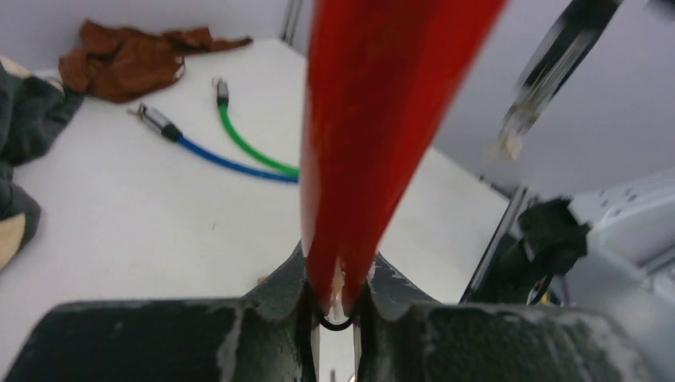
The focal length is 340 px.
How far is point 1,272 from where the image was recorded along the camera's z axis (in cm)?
32.5

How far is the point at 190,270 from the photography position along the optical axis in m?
0.388

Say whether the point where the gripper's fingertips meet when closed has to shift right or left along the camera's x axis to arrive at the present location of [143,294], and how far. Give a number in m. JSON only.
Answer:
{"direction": "left", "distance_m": 0.205}

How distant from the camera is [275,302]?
0.241 ft

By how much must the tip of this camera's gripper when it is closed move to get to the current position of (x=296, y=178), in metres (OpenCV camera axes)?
(-0.071, -0.040, 0.393)

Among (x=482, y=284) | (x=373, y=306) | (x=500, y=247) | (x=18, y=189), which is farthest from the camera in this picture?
(x=500, y=247)

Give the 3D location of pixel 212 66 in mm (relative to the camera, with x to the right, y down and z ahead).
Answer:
(-265, -255, 693)

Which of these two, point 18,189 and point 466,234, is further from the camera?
point 466,234

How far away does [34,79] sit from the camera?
43.2 centimetres

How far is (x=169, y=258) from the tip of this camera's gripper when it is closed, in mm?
317

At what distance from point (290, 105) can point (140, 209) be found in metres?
0.364

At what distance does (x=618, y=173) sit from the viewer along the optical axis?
0.669 m

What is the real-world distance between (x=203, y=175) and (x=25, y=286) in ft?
0.741

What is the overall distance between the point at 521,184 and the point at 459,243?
0.316 meters

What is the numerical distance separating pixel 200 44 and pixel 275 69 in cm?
16.0

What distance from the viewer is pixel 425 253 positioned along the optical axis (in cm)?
53.3

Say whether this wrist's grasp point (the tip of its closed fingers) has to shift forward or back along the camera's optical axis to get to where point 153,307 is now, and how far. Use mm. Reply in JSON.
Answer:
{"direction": "back", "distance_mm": 115}

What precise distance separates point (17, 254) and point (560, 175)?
888 mm

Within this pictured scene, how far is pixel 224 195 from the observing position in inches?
18.86

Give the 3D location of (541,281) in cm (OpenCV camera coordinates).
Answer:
(30.0, 13.5, 51.5)

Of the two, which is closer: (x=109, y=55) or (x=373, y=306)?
(x=373, y=306)

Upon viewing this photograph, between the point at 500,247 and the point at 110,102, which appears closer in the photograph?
the point at 110,102

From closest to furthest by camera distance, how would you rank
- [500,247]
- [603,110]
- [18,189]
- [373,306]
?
1. [373,306]
2. [18,189]
3. [500,247]
4. [603,110]

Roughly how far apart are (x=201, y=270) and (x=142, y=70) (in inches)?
15.32

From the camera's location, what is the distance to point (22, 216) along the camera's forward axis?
0.331 m

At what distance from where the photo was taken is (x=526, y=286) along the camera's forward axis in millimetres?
517

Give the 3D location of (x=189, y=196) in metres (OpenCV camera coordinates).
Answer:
(-0.205, 0.006, 0.458)
